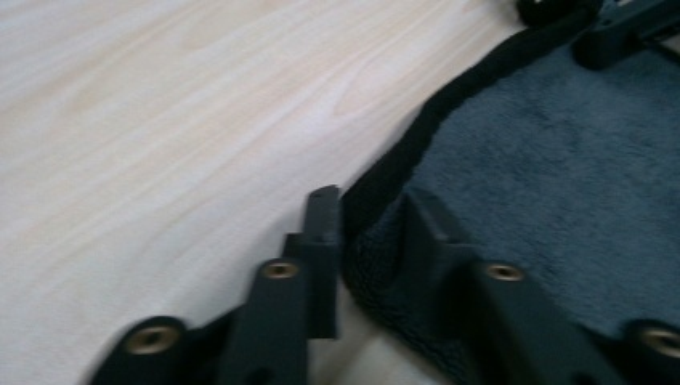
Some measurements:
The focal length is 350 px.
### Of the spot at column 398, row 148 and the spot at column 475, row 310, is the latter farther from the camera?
no

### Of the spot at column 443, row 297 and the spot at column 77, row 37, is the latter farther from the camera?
yes

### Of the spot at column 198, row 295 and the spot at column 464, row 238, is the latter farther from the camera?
no

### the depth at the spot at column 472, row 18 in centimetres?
17.9 centimetres

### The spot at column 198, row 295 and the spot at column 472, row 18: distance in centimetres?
18.1 centimetres

